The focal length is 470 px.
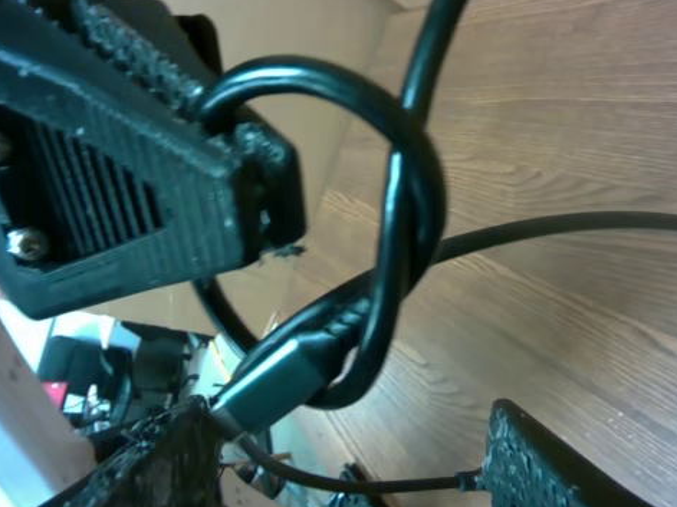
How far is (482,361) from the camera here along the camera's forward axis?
0.554 meters

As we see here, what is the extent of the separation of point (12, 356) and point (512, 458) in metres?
0.264

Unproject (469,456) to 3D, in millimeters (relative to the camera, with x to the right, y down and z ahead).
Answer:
(154, 237, 539)

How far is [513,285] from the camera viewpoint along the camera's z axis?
0.542 m

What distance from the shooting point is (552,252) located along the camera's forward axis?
0.509 m

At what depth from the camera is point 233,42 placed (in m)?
0.831

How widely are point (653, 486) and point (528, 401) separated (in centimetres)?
13.3

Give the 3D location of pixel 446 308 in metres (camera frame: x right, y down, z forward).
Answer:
(0.146, 0.074, 0.624)

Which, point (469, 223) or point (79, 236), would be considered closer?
point (79, 236)

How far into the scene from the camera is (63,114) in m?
0.076

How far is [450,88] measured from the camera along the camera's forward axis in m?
0.727

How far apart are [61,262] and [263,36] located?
854mm

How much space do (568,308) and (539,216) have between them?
11.5cm

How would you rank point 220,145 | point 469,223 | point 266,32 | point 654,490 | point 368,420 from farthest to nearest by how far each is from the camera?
point 266,32, point 368,420, point 469,223, point 654,490, point 220,145

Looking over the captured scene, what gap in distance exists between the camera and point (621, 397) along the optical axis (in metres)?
0.415

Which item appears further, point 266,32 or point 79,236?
point 266,32

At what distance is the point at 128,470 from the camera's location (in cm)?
6.4

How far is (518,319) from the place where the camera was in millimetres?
527

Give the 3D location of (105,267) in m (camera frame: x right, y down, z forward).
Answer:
(-0.043, 0.003, 0.088)

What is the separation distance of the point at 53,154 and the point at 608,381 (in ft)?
1.573

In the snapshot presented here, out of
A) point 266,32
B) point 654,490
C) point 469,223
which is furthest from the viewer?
point 266,32

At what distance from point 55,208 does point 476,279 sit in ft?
1.811

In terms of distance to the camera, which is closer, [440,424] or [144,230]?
[144,230]
